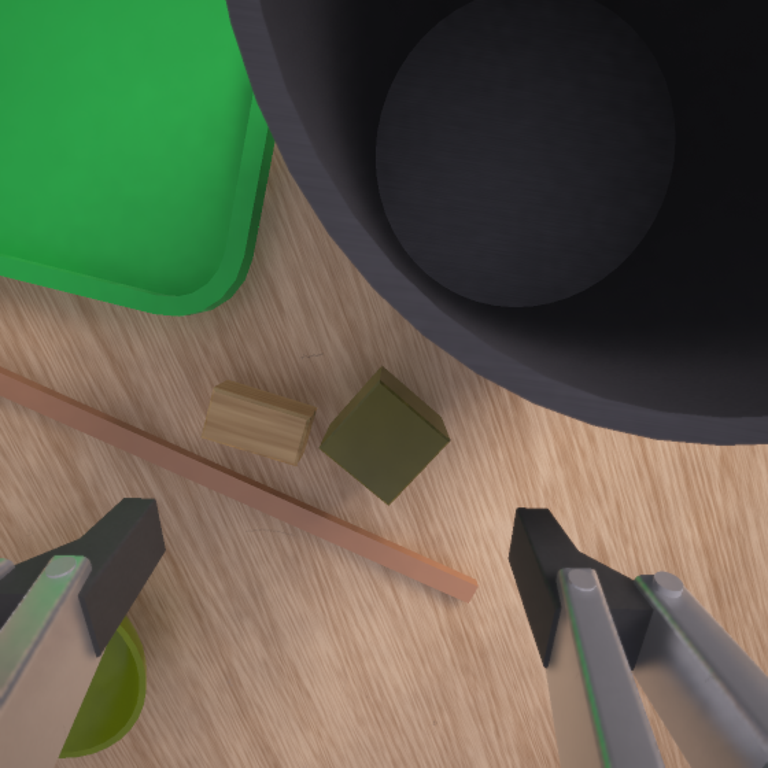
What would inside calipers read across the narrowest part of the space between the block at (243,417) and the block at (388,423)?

0.007 metres

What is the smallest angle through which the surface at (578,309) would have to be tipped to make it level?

80°

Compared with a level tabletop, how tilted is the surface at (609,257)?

0°

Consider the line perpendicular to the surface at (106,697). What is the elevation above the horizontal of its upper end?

45°

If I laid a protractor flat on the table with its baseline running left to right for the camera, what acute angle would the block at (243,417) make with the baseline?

17°

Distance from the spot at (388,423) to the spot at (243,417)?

0.059 metres

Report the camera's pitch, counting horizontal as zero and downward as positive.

79°

